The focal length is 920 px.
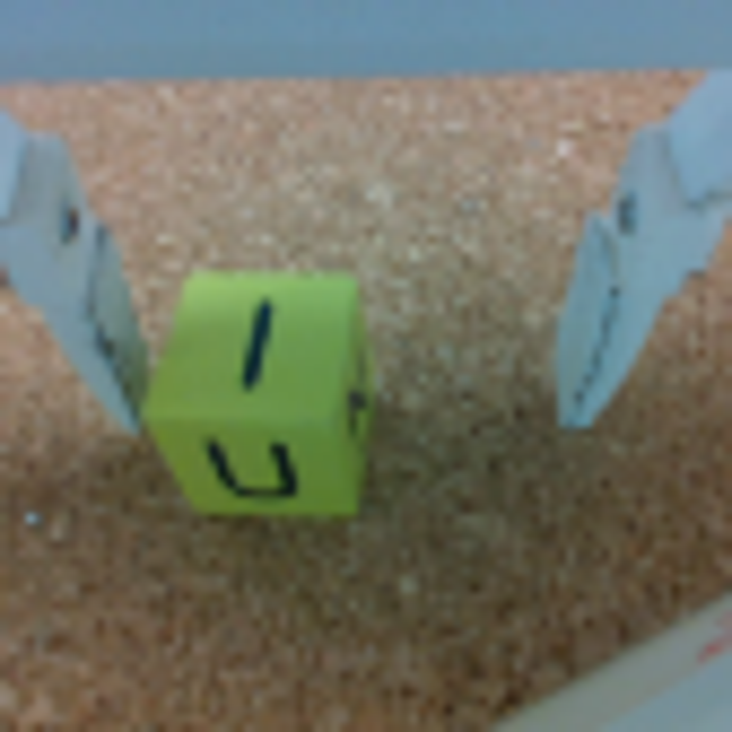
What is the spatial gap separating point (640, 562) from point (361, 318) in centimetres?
6.9

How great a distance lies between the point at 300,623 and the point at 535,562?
0.147 ft

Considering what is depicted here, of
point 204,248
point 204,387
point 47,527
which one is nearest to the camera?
point 204,387

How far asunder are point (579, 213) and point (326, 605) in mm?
115

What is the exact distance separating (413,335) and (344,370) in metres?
0.049

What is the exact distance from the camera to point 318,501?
0.577ft

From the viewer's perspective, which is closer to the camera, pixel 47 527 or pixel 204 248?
pixel 47 527

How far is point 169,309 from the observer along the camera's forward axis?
0.714 feet

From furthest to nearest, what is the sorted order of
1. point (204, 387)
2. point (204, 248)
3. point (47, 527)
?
1. point (204, 248)
2. point (47, 527)
3. point (204, 387)

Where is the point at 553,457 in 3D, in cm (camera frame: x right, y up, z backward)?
(3.6, -1.8, -18.4)

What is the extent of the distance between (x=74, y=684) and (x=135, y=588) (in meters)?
0.019

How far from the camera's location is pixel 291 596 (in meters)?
0.171

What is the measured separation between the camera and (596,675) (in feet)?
0.526

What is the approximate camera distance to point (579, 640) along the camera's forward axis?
0.532ft

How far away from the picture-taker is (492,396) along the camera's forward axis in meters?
0.195

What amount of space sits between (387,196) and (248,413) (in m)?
0.099

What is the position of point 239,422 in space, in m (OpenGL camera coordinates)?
(-0.023, -0.009, -0.155)

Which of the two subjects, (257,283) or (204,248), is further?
(204,248)

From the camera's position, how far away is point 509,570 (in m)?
0.171

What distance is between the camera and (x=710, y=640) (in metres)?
0.180

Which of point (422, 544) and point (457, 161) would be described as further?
point (457, 161)

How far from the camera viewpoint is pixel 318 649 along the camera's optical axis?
16.5cm

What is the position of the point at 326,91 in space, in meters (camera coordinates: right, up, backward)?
(-0.014, 0.079, -0.263)
